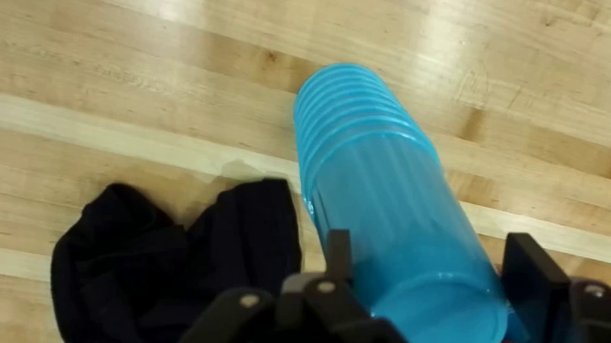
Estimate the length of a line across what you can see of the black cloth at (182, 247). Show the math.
Actual span ≈ 17.5 cm
Endpoints: (63, 338), (273, 179)
Span in the image = √((273 − 63)² + (338 − 179)²) = 263 px
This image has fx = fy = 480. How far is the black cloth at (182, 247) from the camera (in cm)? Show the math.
Distance = focal length × actual span / span in the image = 480 × 17.5 / 263 = 31.9 cm
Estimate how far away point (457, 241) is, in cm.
16.3
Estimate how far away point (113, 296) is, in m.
0.309
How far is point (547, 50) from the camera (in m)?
0.353
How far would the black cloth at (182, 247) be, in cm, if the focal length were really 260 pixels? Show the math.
Distance = focal length × actual span / span in the image = 260 × 17.5 / 263 = 17.3 cm
